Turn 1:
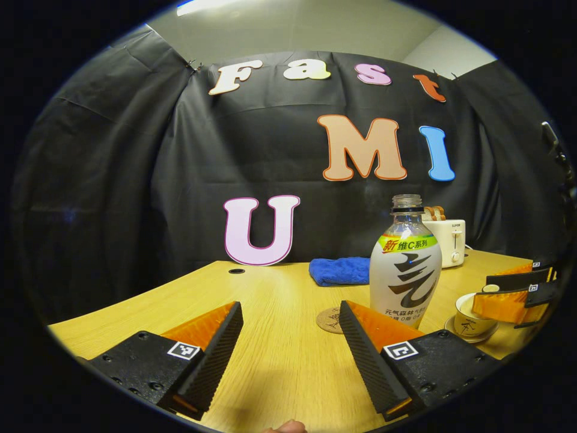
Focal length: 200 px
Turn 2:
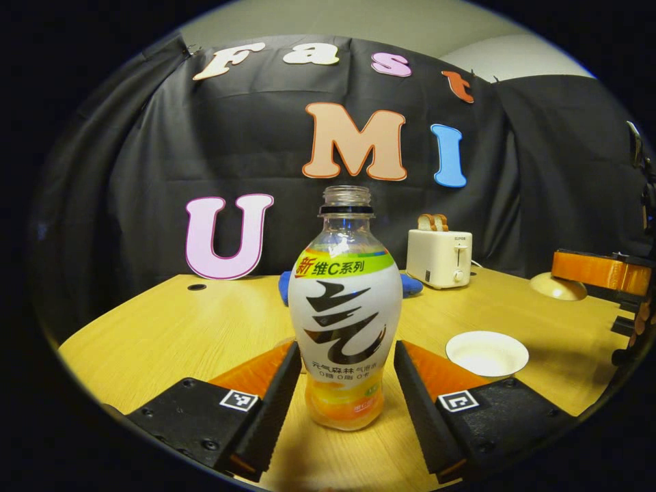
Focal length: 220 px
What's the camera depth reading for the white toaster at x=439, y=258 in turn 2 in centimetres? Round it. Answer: 47 centimetres.
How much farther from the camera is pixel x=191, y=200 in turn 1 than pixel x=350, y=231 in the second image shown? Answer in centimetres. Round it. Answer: 57 centimetres.
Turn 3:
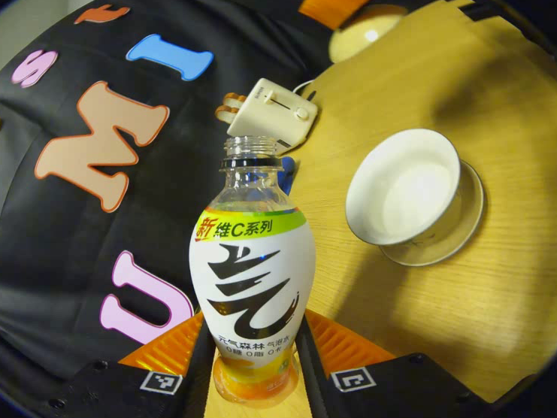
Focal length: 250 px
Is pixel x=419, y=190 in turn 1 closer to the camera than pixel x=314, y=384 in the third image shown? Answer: No.
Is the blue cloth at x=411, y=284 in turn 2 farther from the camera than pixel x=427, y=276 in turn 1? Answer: Yes.
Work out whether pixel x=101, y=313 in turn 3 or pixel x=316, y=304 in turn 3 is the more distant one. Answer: Pixel x=101, y=313 in turn 3.
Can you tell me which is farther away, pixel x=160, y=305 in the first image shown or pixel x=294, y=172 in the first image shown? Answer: Pixel x=294, y=172 in the first image shown.
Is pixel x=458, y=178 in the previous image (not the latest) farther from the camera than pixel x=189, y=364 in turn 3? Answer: Yes.
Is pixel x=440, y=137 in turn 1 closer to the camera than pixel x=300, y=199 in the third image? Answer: No.
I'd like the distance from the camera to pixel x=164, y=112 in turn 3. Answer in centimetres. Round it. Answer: 58 centimetres.
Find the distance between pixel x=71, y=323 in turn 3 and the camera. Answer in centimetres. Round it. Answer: 41 centimetres.
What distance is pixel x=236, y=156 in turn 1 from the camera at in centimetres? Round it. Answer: 70 centimetres.
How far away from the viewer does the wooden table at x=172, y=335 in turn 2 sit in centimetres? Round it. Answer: 26 centimetres.
